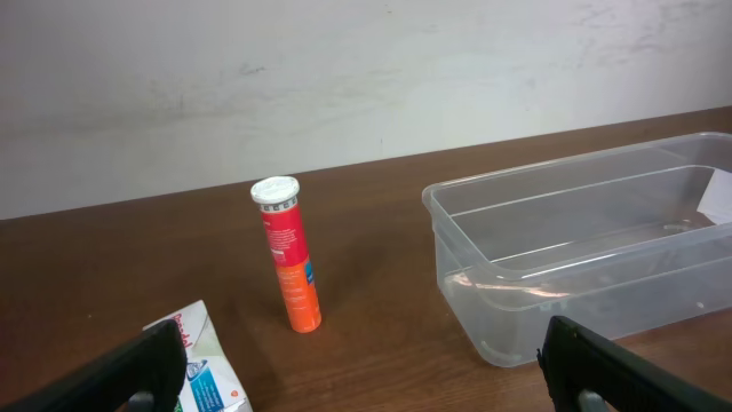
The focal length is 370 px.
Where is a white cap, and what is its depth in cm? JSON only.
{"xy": [276, 189], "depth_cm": 26.6}
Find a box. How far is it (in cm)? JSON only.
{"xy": [578, 236], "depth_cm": 39.0}
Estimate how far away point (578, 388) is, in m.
0.082
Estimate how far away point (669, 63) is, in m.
0.663
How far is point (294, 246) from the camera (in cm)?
28.1
